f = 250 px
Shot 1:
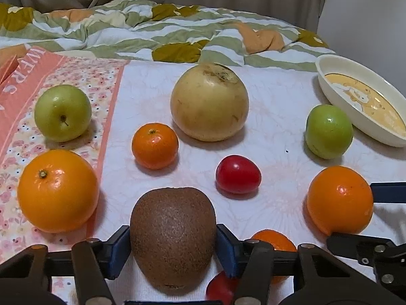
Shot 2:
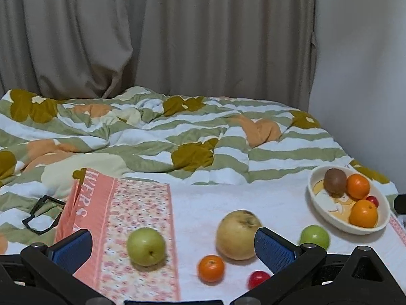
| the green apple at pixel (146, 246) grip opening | 5.3 centimetres |
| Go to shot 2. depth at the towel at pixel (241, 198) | 45.4 centimetres |
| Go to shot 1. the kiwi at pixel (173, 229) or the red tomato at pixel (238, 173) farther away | the red tomato |
